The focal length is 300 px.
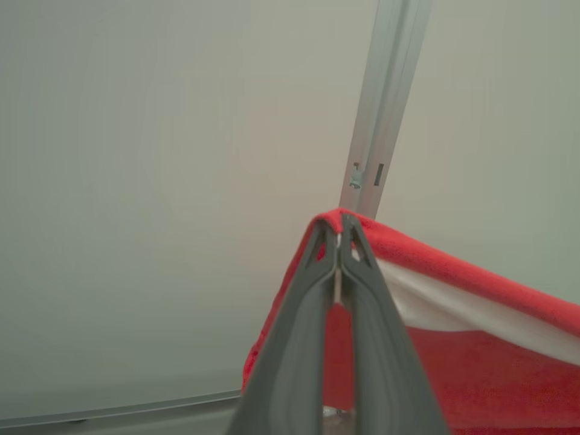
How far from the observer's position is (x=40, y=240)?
30.8cm

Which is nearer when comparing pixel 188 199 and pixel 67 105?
pixel 67 105

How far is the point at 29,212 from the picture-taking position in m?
0.291

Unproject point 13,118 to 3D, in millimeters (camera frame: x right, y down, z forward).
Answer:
(-221, -80, 252)

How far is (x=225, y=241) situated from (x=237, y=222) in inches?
1.18

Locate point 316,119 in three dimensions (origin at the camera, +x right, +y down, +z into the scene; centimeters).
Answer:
(3.0, -10.7, 32.3)

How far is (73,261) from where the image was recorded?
0.333 meters

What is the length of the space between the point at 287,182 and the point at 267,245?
0.089 meters

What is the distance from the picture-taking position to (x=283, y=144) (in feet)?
1.070

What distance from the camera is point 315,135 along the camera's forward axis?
33.1 centimetres

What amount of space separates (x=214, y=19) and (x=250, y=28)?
3.0cm

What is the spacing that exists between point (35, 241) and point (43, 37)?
18.6 centimetres

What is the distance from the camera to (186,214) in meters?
0.335

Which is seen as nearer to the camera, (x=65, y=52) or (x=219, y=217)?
(x=65, y=52)

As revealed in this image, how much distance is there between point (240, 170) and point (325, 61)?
144 mm

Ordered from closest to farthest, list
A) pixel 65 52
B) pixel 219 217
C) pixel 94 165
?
pixel 65 52 < pixel 94 165 < pixel 219 217

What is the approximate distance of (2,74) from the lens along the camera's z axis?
0.235 metres

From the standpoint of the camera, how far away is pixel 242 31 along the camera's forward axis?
0.261 m

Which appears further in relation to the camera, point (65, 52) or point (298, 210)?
point (298, 210)

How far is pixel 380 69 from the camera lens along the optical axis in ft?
1.034

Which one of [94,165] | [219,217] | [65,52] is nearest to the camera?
[65,52]

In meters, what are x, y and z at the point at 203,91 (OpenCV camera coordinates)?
(-0.079, -0.115, 0.279)

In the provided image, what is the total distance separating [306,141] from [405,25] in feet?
0.541
